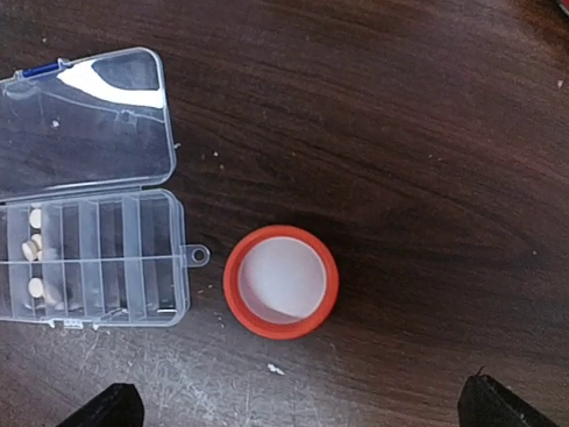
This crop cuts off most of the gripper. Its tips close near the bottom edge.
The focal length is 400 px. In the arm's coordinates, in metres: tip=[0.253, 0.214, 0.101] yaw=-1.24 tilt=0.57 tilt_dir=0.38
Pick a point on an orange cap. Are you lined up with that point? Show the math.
Orange cap: pixel (299, 327)
Going straight down, the gripper lands at: (305, 339)
Error right in the picture ≈ -0.002 m
Error up in the picture ≈ 0.008 m
Picture right, in the arm's axes = (cos(yaw), sin(yaw)) = (cos(-1.24), sin(-1.24)) = (0.325, -0.946)
Picture up, in the arm's axes = (-sin(yaw), cos(yaw)) = (0.946, 0.325)
Move = error right × picture right + error up × picture up = -0.002 × (0.325, -0.946) + 0.008 × (0.946, 0.325) = (0.007, 0.004) m
Target = tip + move = (0.253, 0.214) + (0.007, 0.004) = (0.260, 0.218) m
Length of the move = √(0.007² + 0.004²) = 0.008 m
Lined up (within 0.02 m)? 0.008 < 0.02, so yes
